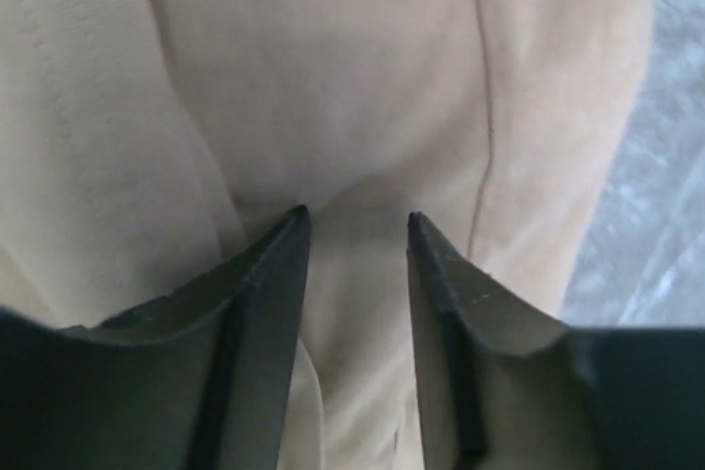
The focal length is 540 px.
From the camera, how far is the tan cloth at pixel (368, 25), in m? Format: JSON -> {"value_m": 0.141}
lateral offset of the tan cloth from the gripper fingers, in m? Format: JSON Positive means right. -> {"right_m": 0.003}
